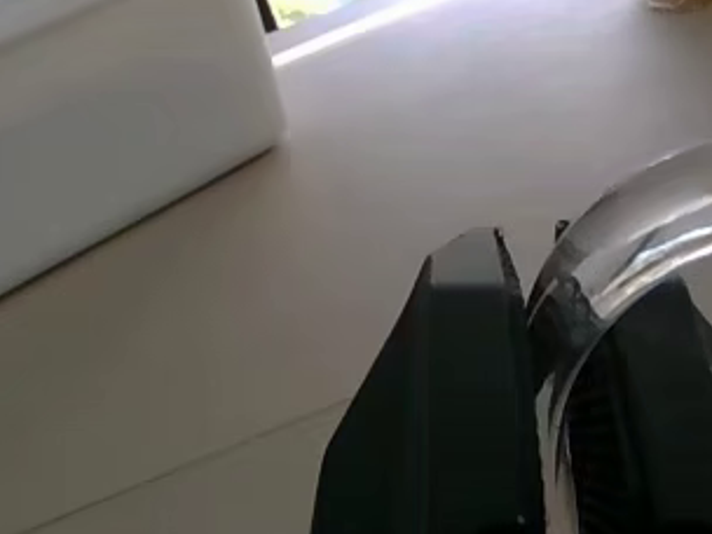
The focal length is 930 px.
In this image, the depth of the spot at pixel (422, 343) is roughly 0.075 metres.
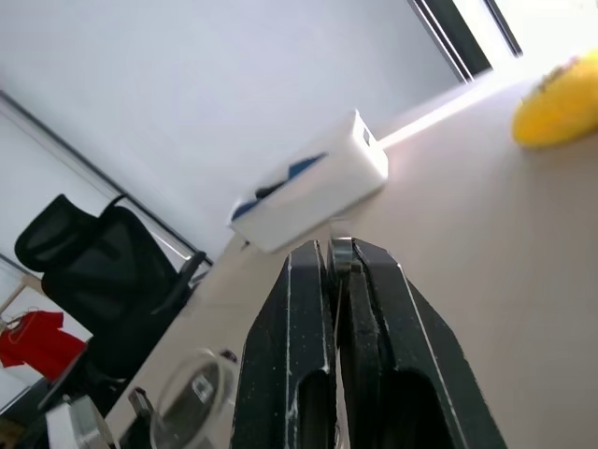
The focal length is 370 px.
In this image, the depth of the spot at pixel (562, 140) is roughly 0.286 metres.
